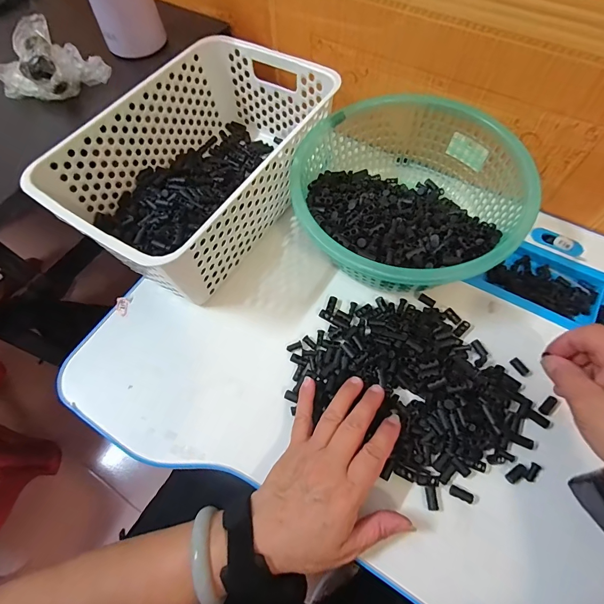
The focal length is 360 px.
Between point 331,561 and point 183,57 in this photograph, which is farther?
point 183,57

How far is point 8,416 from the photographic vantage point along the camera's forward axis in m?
1.033

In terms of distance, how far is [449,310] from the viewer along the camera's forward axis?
386mm

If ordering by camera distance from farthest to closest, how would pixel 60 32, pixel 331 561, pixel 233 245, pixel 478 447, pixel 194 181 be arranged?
pixel 60 32
pixel 194 181
pixel 233 245
pixel 478 447
pixel 331 561

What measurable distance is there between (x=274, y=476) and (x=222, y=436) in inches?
2.65

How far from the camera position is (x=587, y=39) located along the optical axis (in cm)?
31.4

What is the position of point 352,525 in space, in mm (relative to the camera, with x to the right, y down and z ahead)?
(39, 171, 276)

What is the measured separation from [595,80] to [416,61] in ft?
0.566

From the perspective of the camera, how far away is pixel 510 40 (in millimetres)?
345

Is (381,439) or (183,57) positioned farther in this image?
(183,57)

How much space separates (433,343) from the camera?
0.355 m

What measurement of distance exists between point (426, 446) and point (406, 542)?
0.256 ft

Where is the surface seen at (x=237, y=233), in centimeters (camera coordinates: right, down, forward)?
(-6.7, -7.1, 37.6)

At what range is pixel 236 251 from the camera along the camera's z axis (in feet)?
1.300

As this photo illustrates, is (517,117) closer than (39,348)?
Yes

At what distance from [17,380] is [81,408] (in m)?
0.924

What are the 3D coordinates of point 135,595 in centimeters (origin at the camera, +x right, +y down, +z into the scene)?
(-12.6, 22.2, 27.3)

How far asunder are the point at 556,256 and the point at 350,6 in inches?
14.54

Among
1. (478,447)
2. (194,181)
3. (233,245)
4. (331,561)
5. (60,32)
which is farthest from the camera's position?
(60,32)

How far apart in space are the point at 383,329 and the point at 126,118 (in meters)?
0.376

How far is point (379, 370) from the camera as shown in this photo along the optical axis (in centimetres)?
34.9

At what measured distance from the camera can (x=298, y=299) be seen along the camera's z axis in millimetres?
407

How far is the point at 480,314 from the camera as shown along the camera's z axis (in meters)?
0.385
